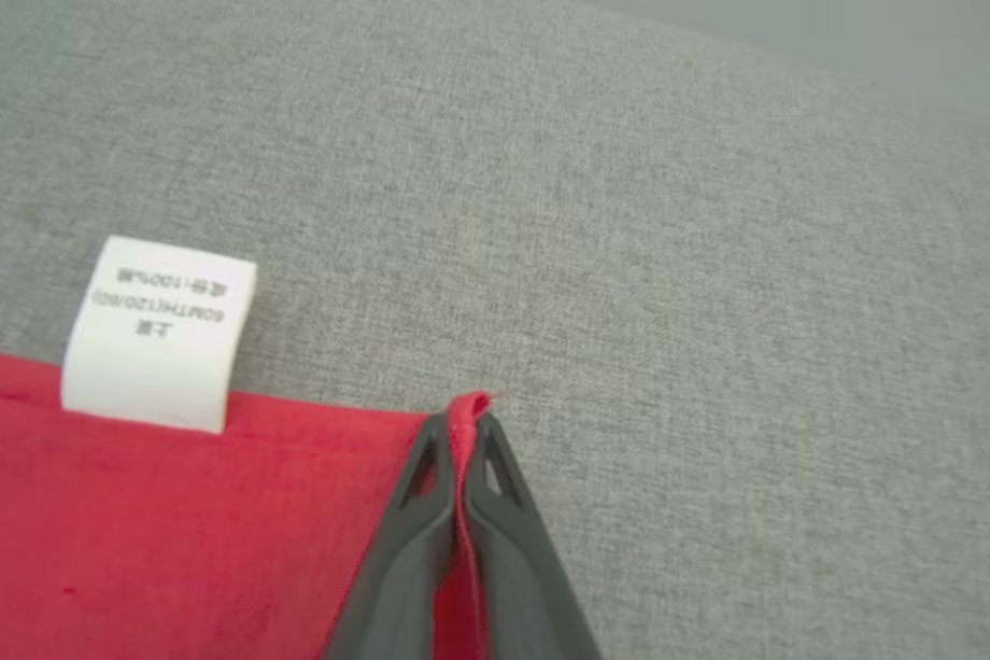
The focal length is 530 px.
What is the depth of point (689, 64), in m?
0.173
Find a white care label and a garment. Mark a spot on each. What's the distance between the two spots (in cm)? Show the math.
White care label: pixel (168, 294), depth: about 9.0 cm
Garment: pixel (48, 577), depth: about 8.4 cm
Offset in the image plane: about 5.0 cm
Depth offset = 9.0 - 8.4 = 0.6 cm
Distance = sqrt(offset in the image plane^2 + depth offset^2) = sqrt(5.0^2 + 0.6^2) = 5.0 cm
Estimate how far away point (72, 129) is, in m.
0.122
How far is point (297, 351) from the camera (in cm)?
10.6
